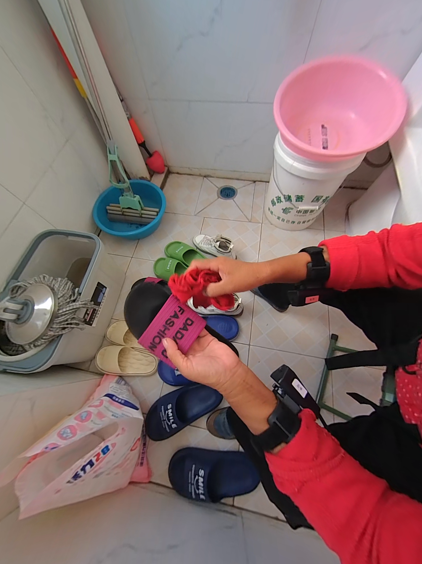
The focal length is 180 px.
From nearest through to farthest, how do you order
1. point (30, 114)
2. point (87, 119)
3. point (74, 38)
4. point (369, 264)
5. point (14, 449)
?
point (369, 264), point (14, 449), point (74, 38), point (30, 114), point (87, 119)

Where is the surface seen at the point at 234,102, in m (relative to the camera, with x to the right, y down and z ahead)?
(0.099, -0.742, 0.778)

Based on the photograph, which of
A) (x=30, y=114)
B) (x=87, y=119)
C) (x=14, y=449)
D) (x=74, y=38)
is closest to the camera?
(x=14, y=449)

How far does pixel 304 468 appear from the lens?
0.204 meters

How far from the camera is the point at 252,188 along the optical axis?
3.484 feet

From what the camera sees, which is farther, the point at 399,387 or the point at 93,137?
the point at 93,137

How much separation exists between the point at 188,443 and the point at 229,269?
0.660 m

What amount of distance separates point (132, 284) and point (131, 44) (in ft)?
2.893

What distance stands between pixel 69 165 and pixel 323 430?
114.5 cm

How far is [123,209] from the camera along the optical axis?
920 millimetres

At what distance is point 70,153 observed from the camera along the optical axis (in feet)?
2.503

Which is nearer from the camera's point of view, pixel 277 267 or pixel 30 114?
pixel 277 267

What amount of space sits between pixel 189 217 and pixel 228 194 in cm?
29.2

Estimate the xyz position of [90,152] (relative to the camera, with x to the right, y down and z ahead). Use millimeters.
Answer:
(-533, -568, 815)

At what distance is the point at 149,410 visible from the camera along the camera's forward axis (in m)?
0.635

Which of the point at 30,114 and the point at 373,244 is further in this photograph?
the point at 30,114

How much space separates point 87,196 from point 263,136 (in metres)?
0.895

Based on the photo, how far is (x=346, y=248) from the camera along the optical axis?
11.50 inches

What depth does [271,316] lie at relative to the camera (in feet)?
2.494

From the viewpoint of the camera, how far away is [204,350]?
296 millimetres

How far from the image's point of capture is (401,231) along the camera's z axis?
0.275 meters

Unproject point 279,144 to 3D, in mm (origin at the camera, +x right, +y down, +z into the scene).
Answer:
(241, -482, 662)

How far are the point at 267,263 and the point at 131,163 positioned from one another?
101.3 cm
